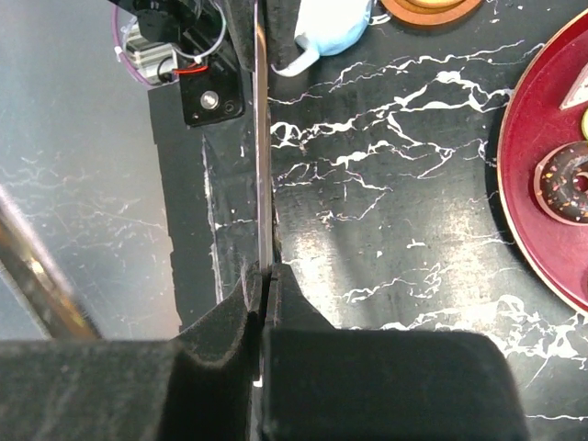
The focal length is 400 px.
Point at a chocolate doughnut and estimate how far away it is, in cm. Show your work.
Location: (577, 204)
Edge pixels: (584, 141), (584, 224)
Size in pixels = 224 - 141 = 83 px
Physical size: about 6.6 cm
Distance = focal length * physical size / size in pixels = 400 * 6.6 / 83 = 31.8 cm
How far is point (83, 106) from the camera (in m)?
0.481
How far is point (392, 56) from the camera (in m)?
0.387
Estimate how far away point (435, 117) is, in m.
0.375
